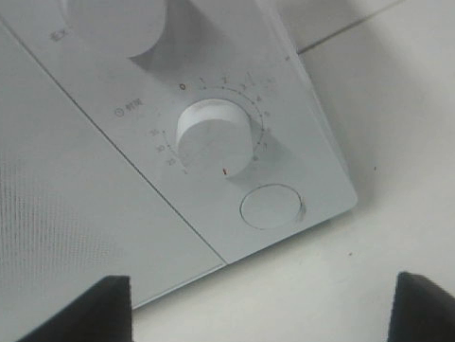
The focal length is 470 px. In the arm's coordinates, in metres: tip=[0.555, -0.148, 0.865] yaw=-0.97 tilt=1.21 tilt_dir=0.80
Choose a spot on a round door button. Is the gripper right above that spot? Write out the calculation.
Round door button: pixel (271, 207)
Going straight down, the gripper lands: below the picture
Gap right in the picture ≈ -0.032 m
Gap up in the picture ≈ 0.121 m
Picture right, in the arm's axes = (cos(yaw), sin(yaw)) = (cos(-0.97), sin(-0.97)) = (0.565, -0.825)
Picture up, in the arm's axes = (-sin(yaw), cos(yaw)) = (0.825, 0.565)
Move = gap right × picture right + gap up × picture up = -0.032 × (0.565, -0.825) + 0.121 × (0.825, 0.565) = (0.082, 0.095) m
New position = tip + move = (0.555, -0.148) + (0.082, 0.095) = (0.637, -0.053) m
Distance to move = √(0.082² + 0.095²) = 0.125 m
Lined up (within 0.02 m)? 0.125 ≥ 0.02, so no
